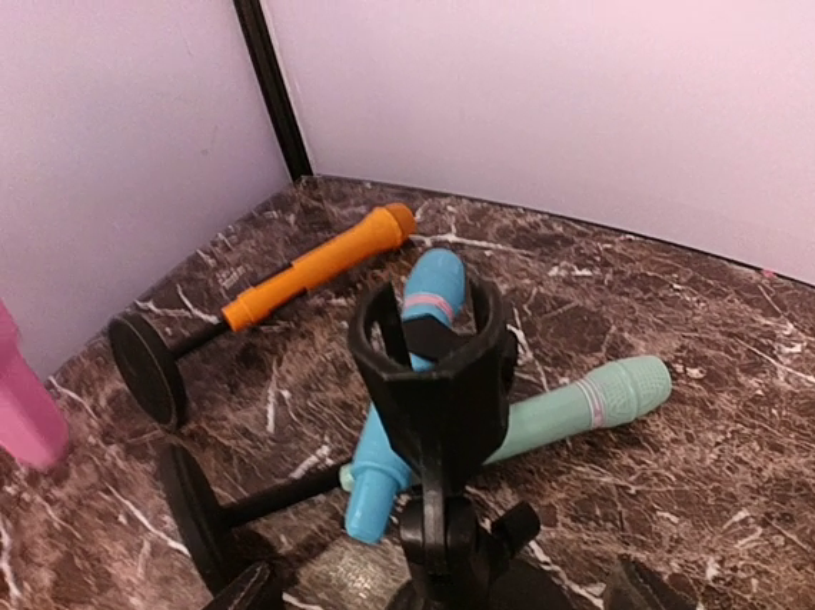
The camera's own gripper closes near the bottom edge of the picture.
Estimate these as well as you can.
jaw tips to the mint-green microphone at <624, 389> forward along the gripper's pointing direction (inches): 8.2
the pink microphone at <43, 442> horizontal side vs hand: left
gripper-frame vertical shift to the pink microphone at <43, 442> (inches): 1.0 up
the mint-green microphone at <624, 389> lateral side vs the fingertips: right
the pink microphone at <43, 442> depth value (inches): 3.6
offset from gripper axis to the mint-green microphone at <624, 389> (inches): 4.7 right; 2.9 down
